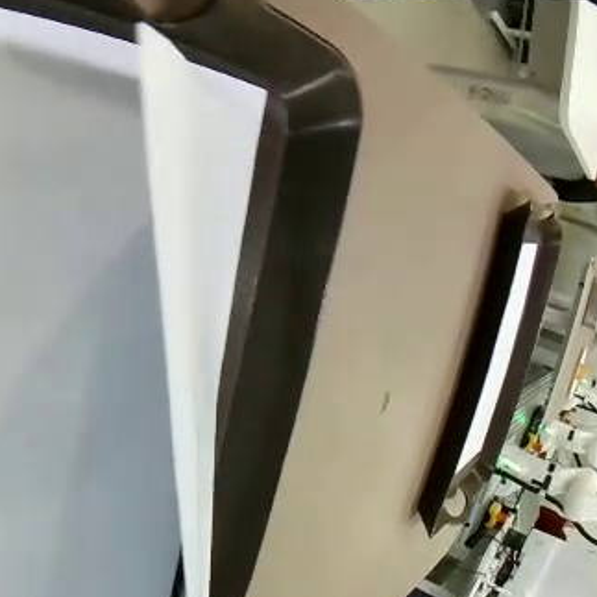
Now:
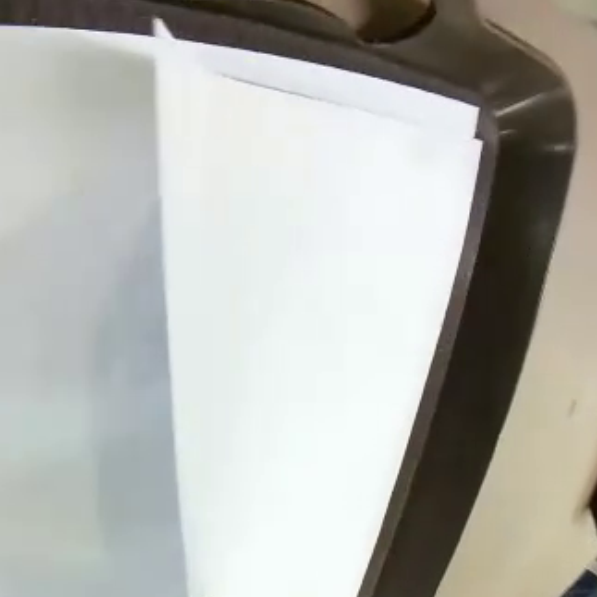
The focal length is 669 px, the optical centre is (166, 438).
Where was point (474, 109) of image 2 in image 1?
[262, 92]
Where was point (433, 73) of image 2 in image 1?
[220, 54]
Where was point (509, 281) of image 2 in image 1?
[300, 253]
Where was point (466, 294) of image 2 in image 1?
[260, 267]
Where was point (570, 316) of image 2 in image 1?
[375, 308]
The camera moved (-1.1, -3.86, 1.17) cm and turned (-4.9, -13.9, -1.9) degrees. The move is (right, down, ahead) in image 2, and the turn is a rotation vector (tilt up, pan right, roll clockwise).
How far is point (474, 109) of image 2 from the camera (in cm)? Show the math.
In image 1: (262, 92)
Lens distortion: too large to triangulate
Depth by eye ~ 20.2 cm
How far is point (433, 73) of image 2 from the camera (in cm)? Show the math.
In image 1: (220, 54)
Lens distortion: too large to triangulate
Depth by eye ~ 17.9 cm
